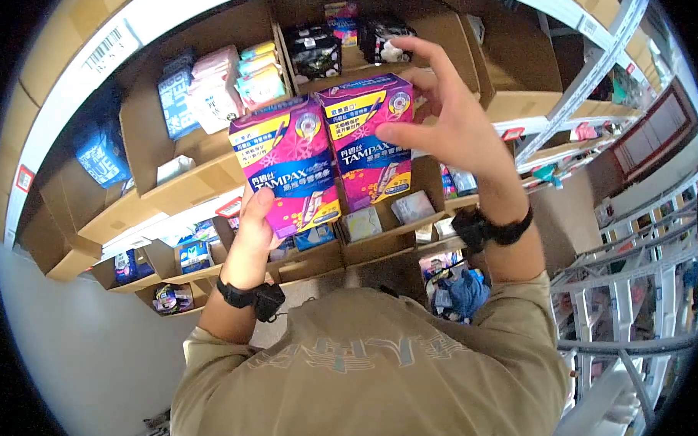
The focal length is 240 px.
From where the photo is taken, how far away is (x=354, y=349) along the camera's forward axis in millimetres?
270

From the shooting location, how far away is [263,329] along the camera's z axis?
4.748ft

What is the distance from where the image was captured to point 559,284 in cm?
144.6

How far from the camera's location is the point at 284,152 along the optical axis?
195 millimetres

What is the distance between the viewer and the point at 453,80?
166 mm

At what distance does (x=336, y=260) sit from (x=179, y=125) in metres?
0.737

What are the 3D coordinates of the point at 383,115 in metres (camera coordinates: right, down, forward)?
(0.031, -0.092, 0.196)

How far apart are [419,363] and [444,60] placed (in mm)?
308

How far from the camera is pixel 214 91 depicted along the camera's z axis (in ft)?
1.132

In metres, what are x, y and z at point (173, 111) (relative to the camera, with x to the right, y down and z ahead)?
(-0.391, -0.232, 0.378)

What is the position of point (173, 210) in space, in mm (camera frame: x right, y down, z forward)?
(-339, -12, 363)

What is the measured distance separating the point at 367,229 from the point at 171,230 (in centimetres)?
62.9

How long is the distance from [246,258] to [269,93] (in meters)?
0.349

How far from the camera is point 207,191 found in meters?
0.364

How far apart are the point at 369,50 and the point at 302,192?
1.462ft

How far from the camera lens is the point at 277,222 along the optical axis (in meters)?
0.251

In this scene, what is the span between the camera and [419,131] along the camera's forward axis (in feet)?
0.608

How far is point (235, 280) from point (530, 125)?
73.9 centimetres
